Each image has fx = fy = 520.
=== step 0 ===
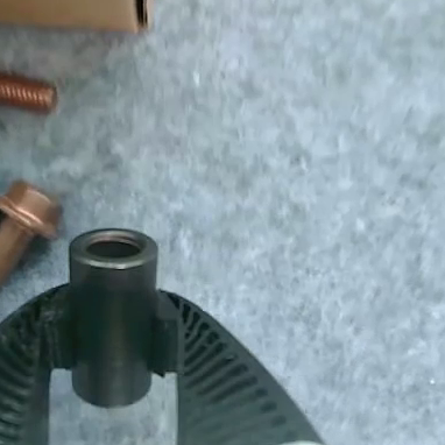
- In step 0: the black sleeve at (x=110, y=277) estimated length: 1.5 inches
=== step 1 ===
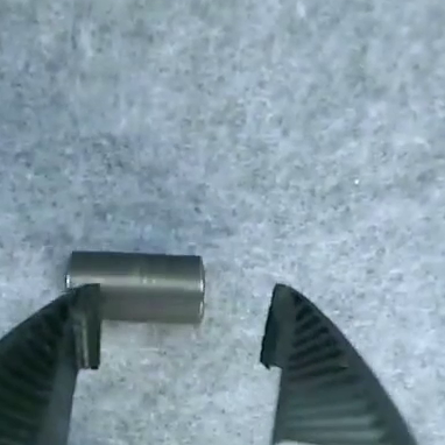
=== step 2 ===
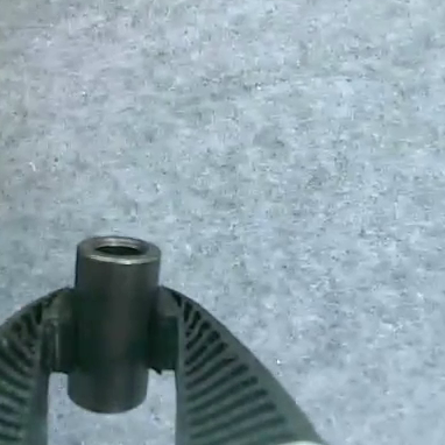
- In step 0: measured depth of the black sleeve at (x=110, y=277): 4.1 inches
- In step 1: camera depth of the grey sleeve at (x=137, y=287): 5.2 inches
